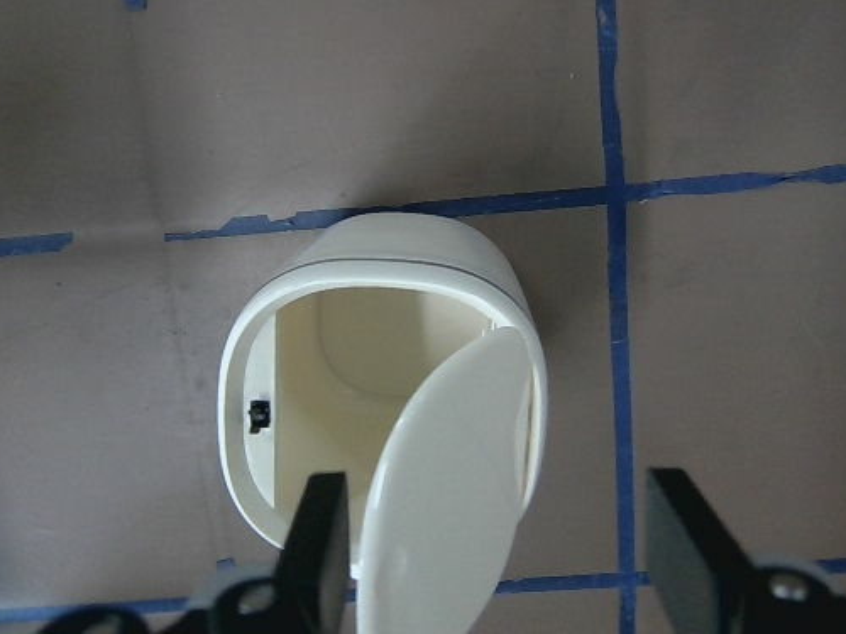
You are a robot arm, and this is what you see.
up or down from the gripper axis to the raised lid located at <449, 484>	Down
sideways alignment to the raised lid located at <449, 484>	Left 0.008 m
